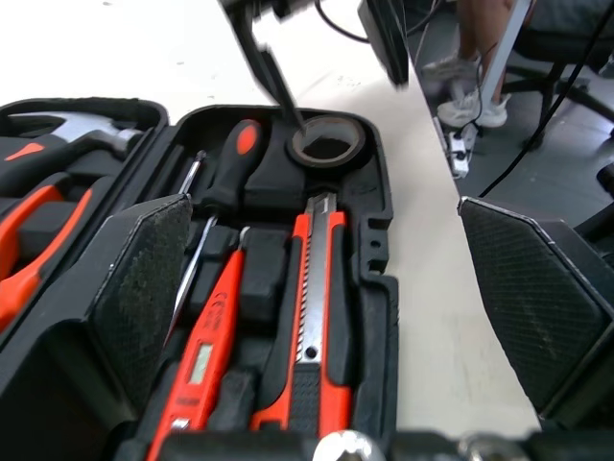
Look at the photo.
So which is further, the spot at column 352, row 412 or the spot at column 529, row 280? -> The spot at column 352, row 412 is the farther one.
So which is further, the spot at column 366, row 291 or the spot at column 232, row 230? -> The spot at column 232, row 230 is the farther one.
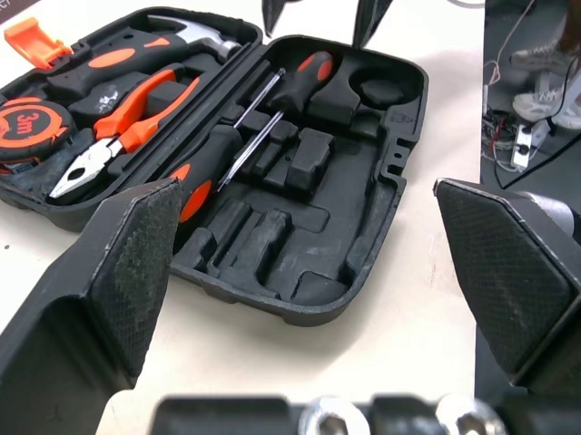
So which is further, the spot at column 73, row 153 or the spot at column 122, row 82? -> The spot at column 122, row 82 is the farther one.
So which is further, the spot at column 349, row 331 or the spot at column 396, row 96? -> The spot at column 396, row 96 is the farther one.
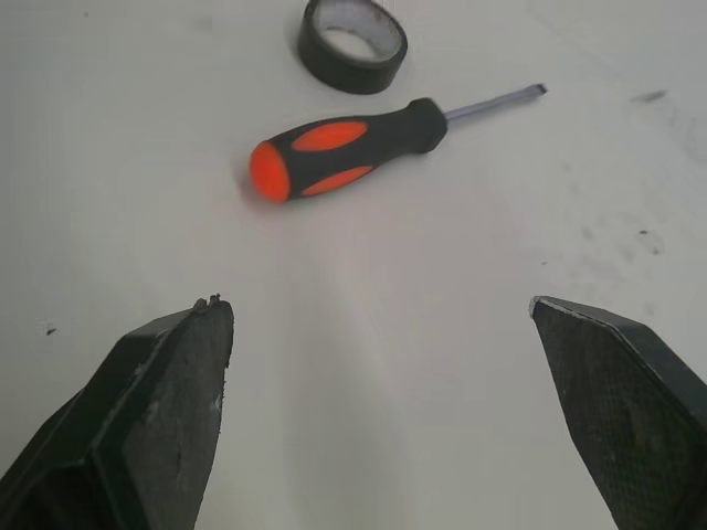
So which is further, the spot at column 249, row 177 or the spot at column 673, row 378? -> The spot at column 249, row 177 is the farther one.
